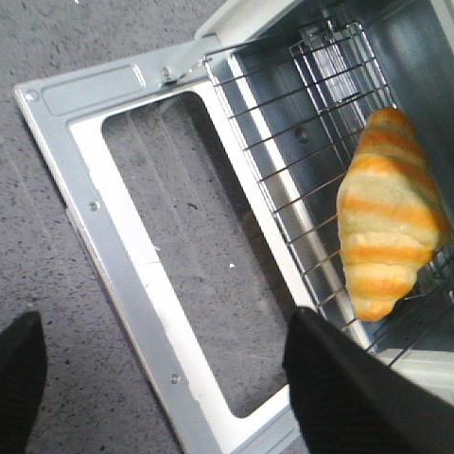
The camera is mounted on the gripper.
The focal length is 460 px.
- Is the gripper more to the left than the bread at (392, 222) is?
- Yes.
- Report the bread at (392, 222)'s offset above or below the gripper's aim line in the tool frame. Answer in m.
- Down 0.036 meters.
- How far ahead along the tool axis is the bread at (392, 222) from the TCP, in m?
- 0.175 meters.
